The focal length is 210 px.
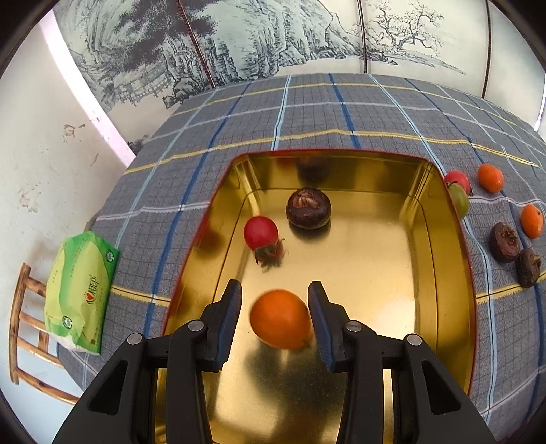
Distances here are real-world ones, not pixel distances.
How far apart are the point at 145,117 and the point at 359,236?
0.855 metres

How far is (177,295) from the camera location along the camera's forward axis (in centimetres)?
11.3

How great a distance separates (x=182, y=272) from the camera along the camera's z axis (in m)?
0.119

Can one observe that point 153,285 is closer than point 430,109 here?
Yes

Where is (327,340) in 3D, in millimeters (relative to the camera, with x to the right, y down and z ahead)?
(21, 43, 72)

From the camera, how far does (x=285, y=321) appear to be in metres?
0.101

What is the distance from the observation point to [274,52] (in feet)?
1.478

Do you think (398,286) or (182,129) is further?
(182,129)

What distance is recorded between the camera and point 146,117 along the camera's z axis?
2.025 feet

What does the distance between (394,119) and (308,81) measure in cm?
24.1

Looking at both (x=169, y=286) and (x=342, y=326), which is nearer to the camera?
(x=342, y=326)

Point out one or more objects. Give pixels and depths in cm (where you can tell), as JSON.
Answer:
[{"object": "red cherry tomato", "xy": [261, 232], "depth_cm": 15.5}, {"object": "dark wrinkled water chestnut", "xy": [308, 208]}, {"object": "gold tin", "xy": [440, 273], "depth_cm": 11.7}]

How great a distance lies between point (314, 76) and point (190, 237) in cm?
46.7

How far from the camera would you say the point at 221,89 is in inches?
18.41

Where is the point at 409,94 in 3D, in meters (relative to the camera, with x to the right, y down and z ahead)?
(0.282, -0.283, 0.298)

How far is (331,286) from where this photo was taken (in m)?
0.148

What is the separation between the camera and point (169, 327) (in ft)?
0.343

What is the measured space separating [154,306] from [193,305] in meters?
0.071
